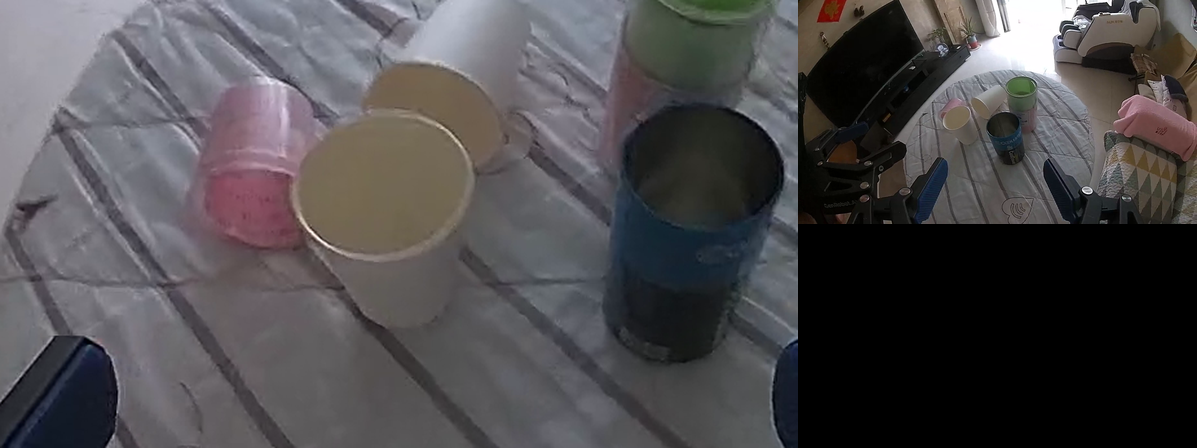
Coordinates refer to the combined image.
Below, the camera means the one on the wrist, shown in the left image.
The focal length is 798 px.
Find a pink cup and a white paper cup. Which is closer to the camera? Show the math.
Pink cup: at (258, 160), depth ≈ 36.4 cm
White paper cup: at (387, 217), depth ≈ 32.8 cm
Depths: 32.8 < 36.4
Answer: white paper cup
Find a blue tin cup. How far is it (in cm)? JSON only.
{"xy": [689, 231], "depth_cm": 27.5}
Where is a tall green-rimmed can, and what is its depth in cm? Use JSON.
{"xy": [696, 24], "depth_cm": 31.4}
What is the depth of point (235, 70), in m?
0.480
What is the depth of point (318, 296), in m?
0.385
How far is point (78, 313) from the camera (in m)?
0.380
